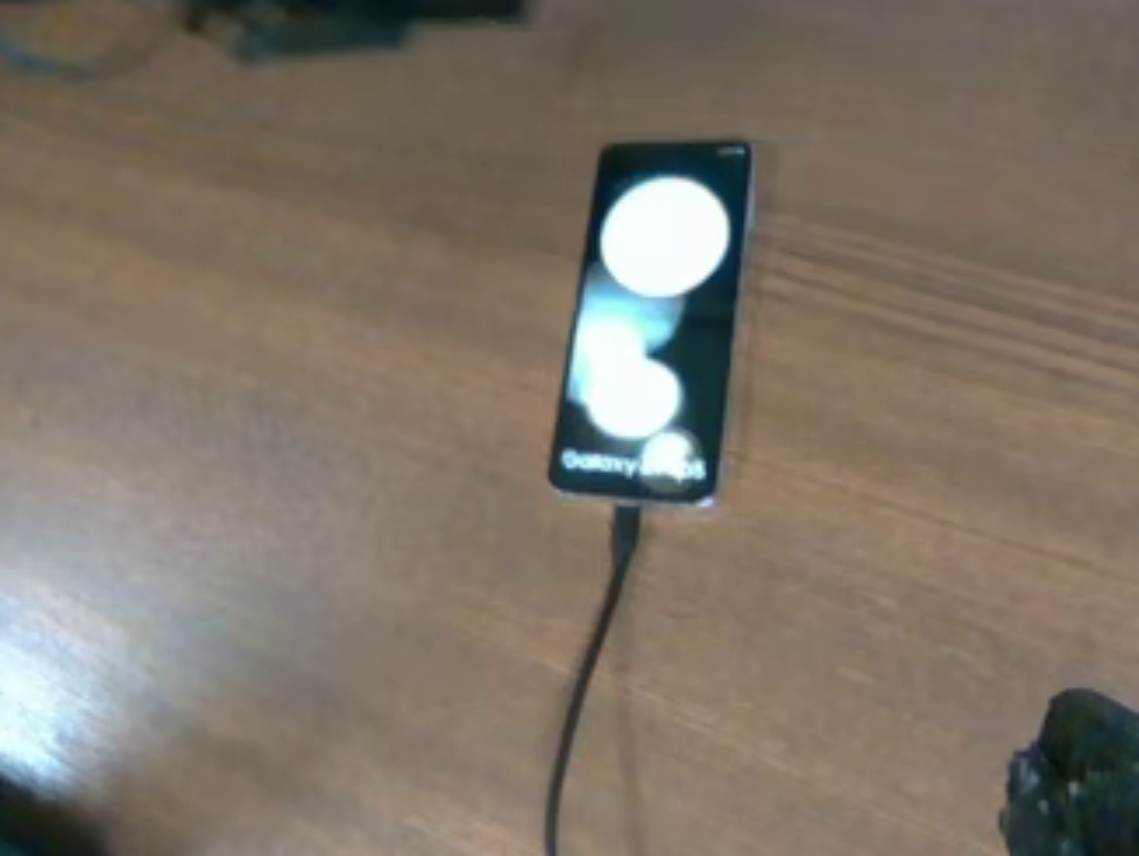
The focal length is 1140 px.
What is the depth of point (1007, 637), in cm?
39.6
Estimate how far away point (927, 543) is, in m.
0.417
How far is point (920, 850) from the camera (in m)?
0.380
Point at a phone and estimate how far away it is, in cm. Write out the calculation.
Pixel: (672, 190)
Edge pixels: (578, 310), (734, 329)
Apparent size = sqrt((734 - 578)^2 + (329 - 310)^2) = 157 px
Real size: about 6.8 cm
Distance from the camera = focal length * real size / apparent size = 1140 * 6.8 / 157 = 49.4 cm
